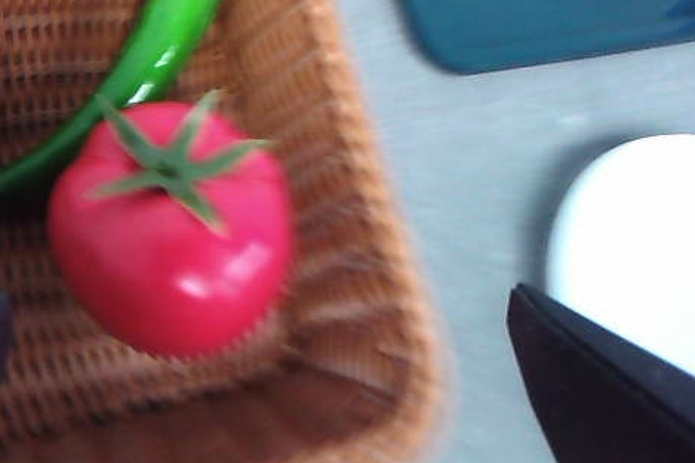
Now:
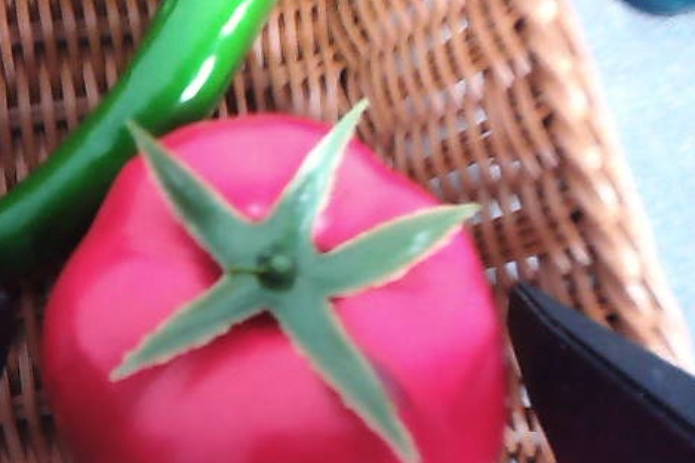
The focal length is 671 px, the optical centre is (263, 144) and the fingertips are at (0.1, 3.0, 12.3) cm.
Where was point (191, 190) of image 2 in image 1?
[129, 130]
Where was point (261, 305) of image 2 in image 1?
[158, 182]
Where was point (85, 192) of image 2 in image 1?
[72, 149]
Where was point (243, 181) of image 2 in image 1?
[156, 129]
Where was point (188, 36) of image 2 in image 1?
[135, 67]
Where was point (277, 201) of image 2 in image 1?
[171, 137]
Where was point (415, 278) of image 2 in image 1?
[240, 175]
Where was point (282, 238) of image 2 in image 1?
[172, 154]
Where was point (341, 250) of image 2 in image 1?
[202, 161]
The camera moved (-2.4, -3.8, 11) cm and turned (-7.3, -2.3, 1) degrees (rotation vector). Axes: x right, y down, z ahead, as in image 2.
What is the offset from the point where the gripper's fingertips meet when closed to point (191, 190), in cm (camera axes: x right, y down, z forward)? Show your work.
Match in image 1: (129, 130)
Lens distortion: small
Without the rotation = (129, 130) rotated by (7.3, 2.3, -1) degrees = (155, 46)
Shift in y = 46 - 190 = -144 px
Pixels from centre = 46 - 144 = -98 px
Depth = (focal length * move down - pixels from centre * move ahead) / shift = (671 * (-3.8) - (-98) * 11) / (-144) = (-2549.8 - (-1078)) / (-144) = -1471.8 / (-144) = 10.2 cm
Right of the camera = (x - centre x) * depth / focal length = (191 - 263) * 10.2 / 671 = -1.1 cm
Down from the camera = (y - centre y) * depth / focal length = (190 - 144) * 10.2 / 671 = 0.7 cm
Offset = (right, down, depth) - fingertips = (-1.1, 0.7, 10.2) - (0.1, 3.0, 12.3) = (-1.2, -2.3, -2.1) cm
Between the fingers? no
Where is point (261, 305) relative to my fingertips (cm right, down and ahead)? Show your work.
Match in image 1: (158, 182)
Lens distortion: small
Without the rotation = (158, 182) rotated by (7.3, 2.3, -1) degrees = (185, 98)
Shift in y = 98 - 305 = -207 px
Pixels from centre = 98 - 144 = -46 px
Depth = (focal length * move down - pixels from centre * move ahead) / shift = (671 * (-3.8) - (-46) * 11) / (-207) = (-2549.8 - (-506)) / (-207) = -2043.8 / (-207) = 9.9 cm
Right of the camera = (x - centre x) * depth / focal length = (261 - 263) * 9.9 / 671 = 0.0 cm
Down from the camera = (y - centre y) * depth / focal length = (305 - 144) * 9.9 / 671 = 2.4 cm
Offset = (right, down, depth) - fingertips = (0.0, 2.4, 9.9) - (0.1, 3.0, 12.3) = (-0.1, -0.6, -2.4) cm
Between the fingers? maybe
